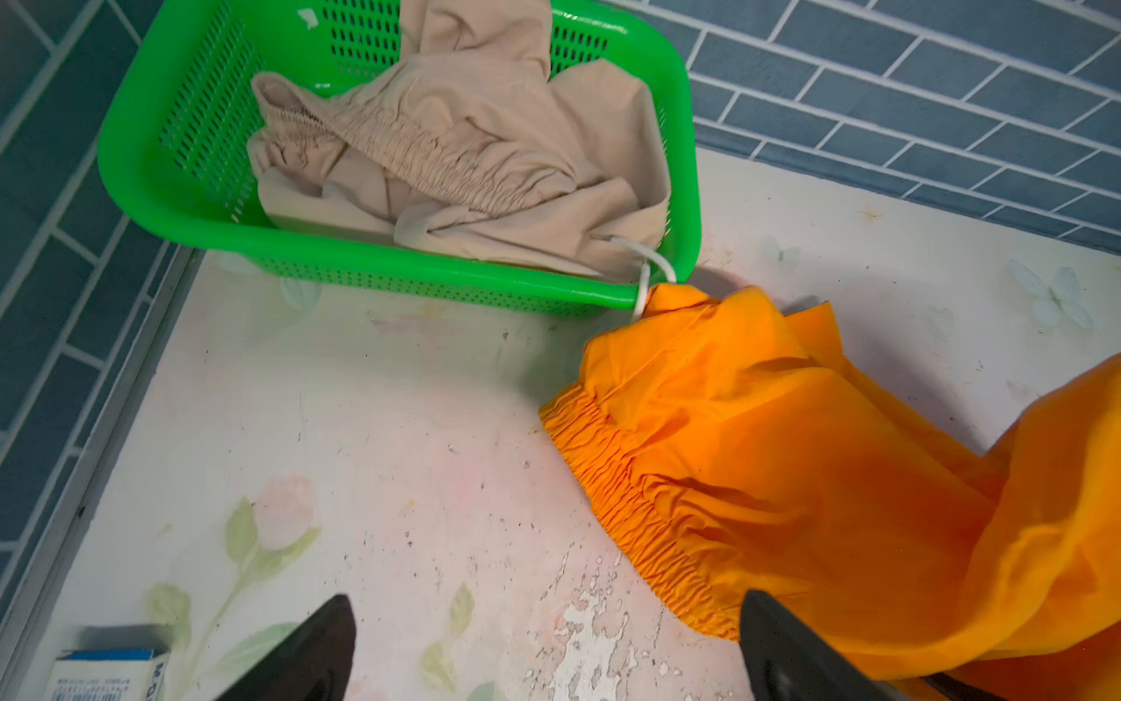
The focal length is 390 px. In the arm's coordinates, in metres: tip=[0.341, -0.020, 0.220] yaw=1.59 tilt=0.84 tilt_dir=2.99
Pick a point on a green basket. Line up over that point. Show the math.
Green basket: pixel (184, 118)
Going straight down, the gripper lands at: (486, 562)
Gap right in the image ≈ -0.220 m
Gap up in the image ≈ 0.264 m
Image right, in the arm's axes = (cos(yaw), sin(yaw)) = (cos(1.59), sin(1.59)) = (-0.019, 1.000)
Image up, in the arm's axes = (-sin(yaw), cos(yaw)) = (-1.000, -0.019)
Move = gap right × image right + gap up × image up = -0.220 × (-0.019, 1.000) + 0.264 × (-1.000, -0.019) = (-0.260, -0.225) m
Target = tip + move = (0.341, -0.020) + (-0.260, -0.225) = (0.081, -0.245) m
Distance to move = √((-0.260)² + (-0.225)²) = 0.344 m
Lined up before the move (within 0.02 m)? 0.344 ≥ 0.02, so no
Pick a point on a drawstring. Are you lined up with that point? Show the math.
Drawstring: pixel (636, 246)
Going straight down, the gripper lands at: (486, 562)
Gap right in the image ≈ 0.093 m
Gap up in the image ≈ 0.200 m
Image right, in the arm's axes = (cos(yaw), sin(yaw)) = (cos(1.59), sin(1.59)) = (-0.019, 1.000)
Image up, in the arm's axes = (-sin(yaw), cos(yaw)) = (-1.000, -0.019)
Move = gap right × image right + gap up × image up = 0.093 × (-0.019, 1.000) + 0.200 × (-1.000, -0.019) = (-0.202, 0.089) m
Target = tip + move = (0.341, -0.020) + (-0.202, 0.089) = (0.139, 0.069) m
Distance to move = √((-0.202)² + 0.089²) = 0.221 m
Lined up (within 0.02 m)? 0.221 ≥ 0.02, so no
